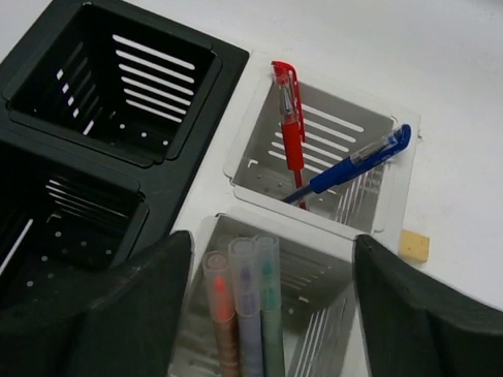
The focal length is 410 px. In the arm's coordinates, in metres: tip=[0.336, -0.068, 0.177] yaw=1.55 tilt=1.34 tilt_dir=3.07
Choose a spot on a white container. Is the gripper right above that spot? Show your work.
White container: at (368, 203)
Where the gripper would land: (254, 264)
Error right in the image ≈ 0.063 m
Error up in the image ≈ 0.042 m
Image right, in the arm's axes = (cos(yaw), sin(yaw)) = (cos(1.55), sin(1.55)) = (0.021, 1.000)
Image up, in the arm's axes = (-sin(yaw), cos(yaw)) = (-1.000, 0.021)
Move = error right × image right + error up × image up = 0.063 × (0.021, 1.000) + 0.042 × (-1.000, 0.021) = (-0.041, 0.064) m
Goal = tip + move = (0.336, -0.068) + (-0.041, 0.064) = (0.295, -0.004) m
Distance to move = √((-0.041)² + 0.064²) = 0.076 m
Lined up (within 0.02 m)? 0.076 ≥ 0.02, so no
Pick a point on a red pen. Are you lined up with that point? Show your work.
Red pen: at (292, 126)
Where the gripper would land: (254, 264)
Error right in the image ≈ 0.020 m
Error up in the image ≈ 0.086 m
Image right, in the arm's axes = (cos(yaw), sin(yaw)) = (cos(1.55), sin(1.55)) = (0.021, 1.000)
Image up, in the arm's axes = (-sin(yaw), cos(yaw)) = (-1.000, 0.021)
Move = error right × image right + error up × image up = 0.020 × (0.021, 1.000) + 0.086 × (-1.000, 0.021) = (-0.086, 0.022) m
Goal = tip + move = (0.336, -0.068) + (-0.086, 0.022) = (0.250, -0.046) m
Distance to move = √((-0.086)² + 0.022²) = 0.089 m
Lined up (within 0.02 m)? 0.089 ≥ 0.02, so no
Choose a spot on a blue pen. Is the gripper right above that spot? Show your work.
Blue pen: at (377, 152)
Where the gripper would land: (254, 264)
Error right in the image ≈ 0.063 m
Error up in the image ≈ 0.064 m
Image right, in the arm's axes = (cos(yaw), sin(yaw)) = (cos(1.55), sin(1.55)) = (0.021, 1.000)
Image up, in the arm's axes = (-sin(yaw), cos(yaw)) = (-1.000, 0.021)
Move = error right × image right + error up × image up = 0.063 × (0.021, 1.000) + 0.064 × (-1.000, 0.021) = (-0.063, 0.064) m
Goal = tip + move = (0.336, -0.068) + (-0.063, 0.064) = (0.273, -0.004) m
Distance to move = √((-0.063)² + 0.064²) = 0.090 m
Lined up (within 0.02 m)? 0.090 ≥ 0.02, so no
